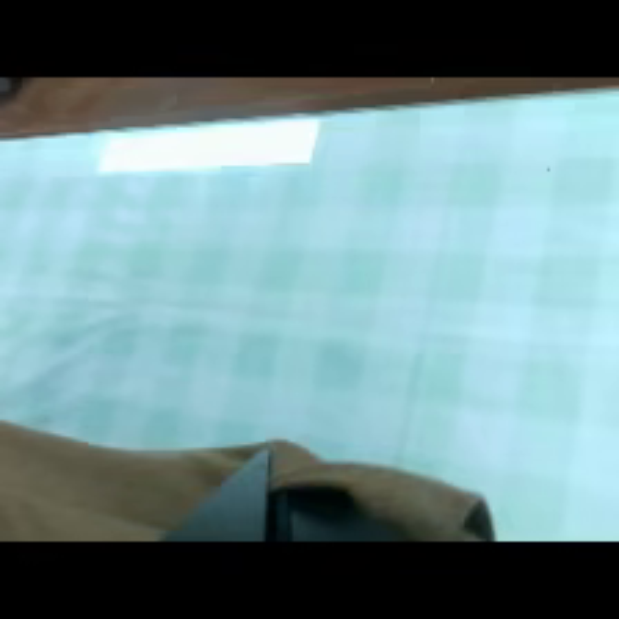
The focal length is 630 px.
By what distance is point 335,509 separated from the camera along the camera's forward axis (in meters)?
0.146

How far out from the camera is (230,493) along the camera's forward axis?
0.156 meters

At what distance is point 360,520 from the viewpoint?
0.460 ft
